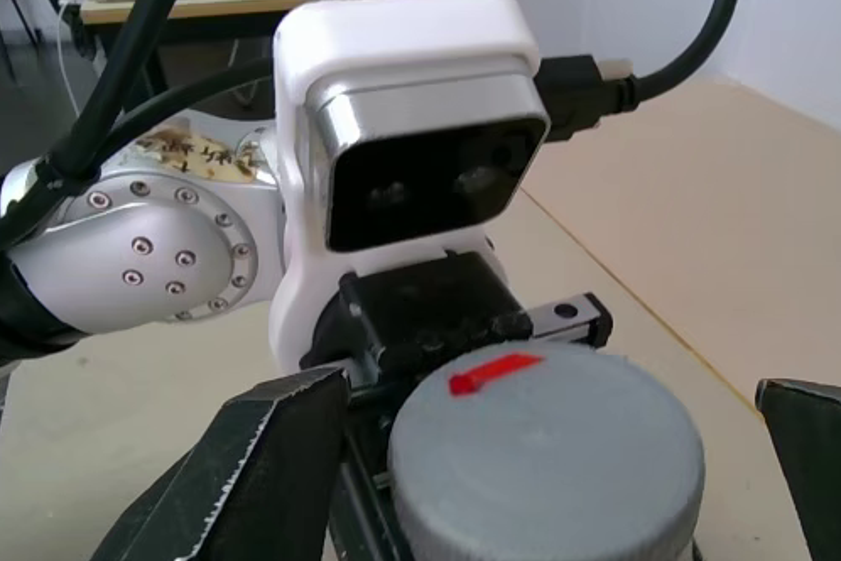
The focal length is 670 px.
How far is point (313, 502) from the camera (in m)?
0.083
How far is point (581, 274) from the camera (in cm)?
48.7
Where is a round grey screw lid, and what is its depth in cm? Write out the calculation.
Position in the image: (546, 455)
Edge pixels: (392, 475), (703, 475)
Size in pixels = 703 - 392 = 311 px
Actual size: about 4.6 cm
Depth = focal length * actual size / size in pixels = 670 * 4.6 / 311 = 9.9 cm
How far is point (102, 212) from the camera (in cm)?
19.1
